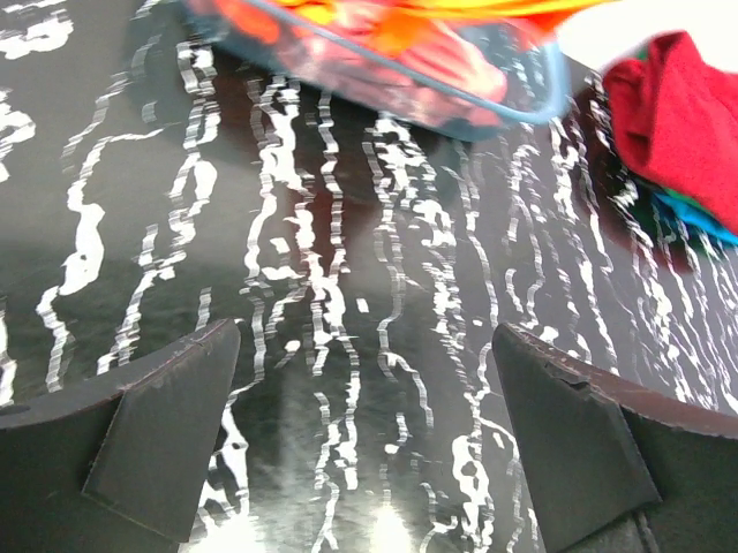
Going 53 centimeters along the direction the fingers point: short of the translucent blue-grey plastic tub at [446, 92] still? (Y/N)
N
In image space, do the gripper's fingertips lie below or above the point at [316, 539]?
above
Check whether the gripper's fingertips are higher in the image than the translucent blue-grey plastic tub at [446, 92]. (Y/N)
N
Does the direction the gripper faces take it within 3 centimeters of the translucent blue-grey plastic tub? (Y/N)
N
